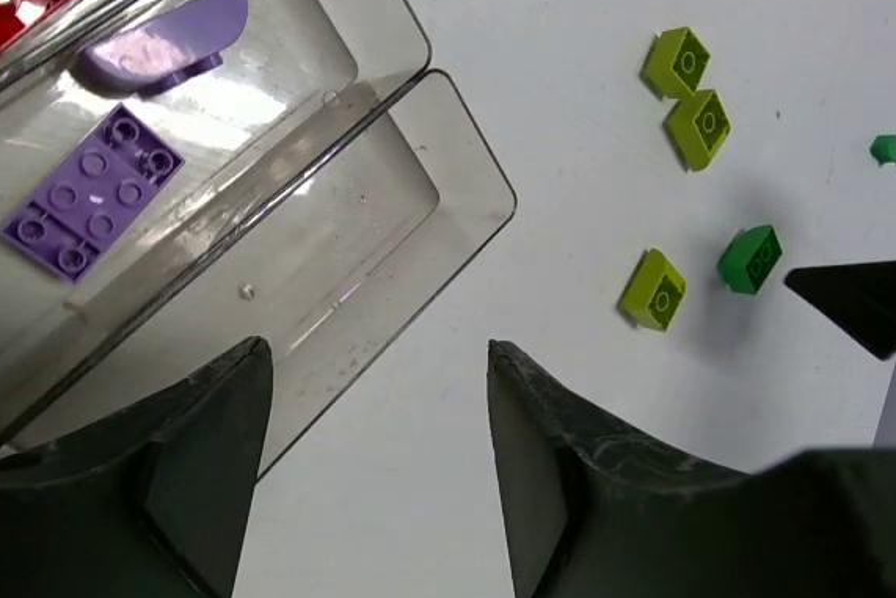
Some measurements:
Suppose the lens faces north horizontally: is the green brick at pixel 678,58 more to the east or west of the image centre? East.
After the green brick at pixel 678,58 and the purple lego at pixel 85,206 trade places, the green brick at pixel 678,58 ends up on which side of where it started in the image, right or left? Left.
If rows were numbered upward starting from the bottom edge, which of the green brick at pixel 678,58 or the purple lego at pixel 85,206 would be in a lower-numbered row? The purple lego.
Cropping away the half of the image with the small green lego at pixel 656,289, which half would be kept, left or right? Left.
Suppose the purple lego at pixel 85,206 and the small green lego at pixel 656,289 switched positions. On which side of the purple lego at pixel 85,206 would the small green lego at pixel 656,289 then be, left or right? Left.
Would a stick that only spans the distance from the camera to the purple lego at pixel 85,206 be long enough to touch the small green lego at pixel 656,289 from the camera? No.
